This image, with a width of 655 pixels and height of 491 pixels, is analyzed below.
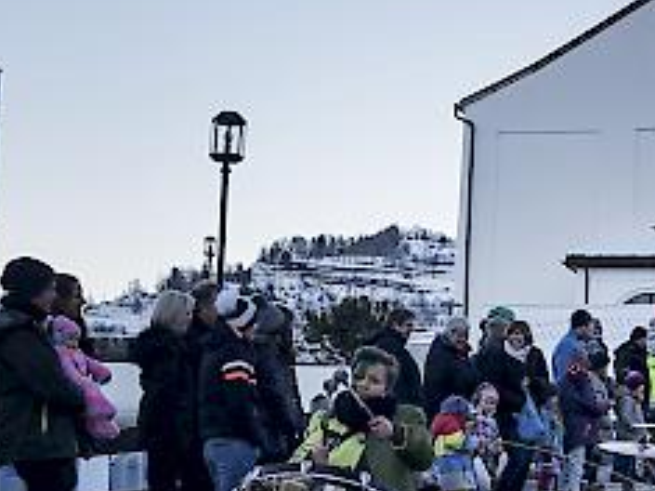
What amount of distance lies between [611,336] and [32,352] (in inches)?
1435

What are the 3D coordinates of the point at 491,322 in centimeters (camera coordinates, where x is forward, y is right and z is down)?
(1594, 153, 71)

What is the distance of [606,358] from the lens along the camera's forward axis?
19721 mm

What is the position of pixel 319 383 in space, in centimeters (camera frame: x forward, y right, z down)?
(2715, -13, 219)

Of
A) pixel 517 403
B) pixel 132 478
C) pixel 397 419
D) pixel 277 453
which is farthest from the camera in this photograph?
pixel 517 403

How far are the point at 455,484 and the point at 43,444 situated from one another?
223 inches

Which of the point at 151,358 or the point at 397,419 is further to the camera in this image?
the point at 151,358

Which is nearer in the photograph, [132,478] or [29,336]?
[29,336]

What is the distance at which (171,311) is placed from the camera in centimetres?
1035

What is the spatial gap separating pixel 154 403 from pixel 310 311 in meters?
63.7

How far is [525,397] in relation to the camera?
51.2 feet

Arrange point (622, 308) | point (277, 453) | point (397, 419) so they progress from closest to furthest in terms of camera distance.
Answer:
point (397, 419) < point (277, 453) < point (622, 308)

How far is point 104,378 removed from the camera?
34.6 feet

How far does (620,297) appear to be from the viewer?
162 ft

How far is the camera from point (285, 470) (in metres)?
6.25

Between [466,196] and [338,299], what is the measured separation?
24201 millimetres

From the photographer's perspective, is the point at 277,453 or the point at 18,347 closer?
the point at 18,347

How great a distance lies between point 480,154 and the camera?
185ft

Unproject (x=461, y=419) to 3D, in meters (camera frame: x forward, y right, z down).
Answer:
(13.93, 1.09, 1.42)

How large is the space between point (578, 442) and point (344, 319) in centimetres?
4793

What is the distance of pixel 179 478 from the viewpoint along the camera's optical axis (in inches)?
420

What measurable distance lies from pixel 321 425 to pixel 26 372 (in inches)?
82.5

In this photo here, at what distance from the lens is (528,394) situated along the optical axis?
1578cm
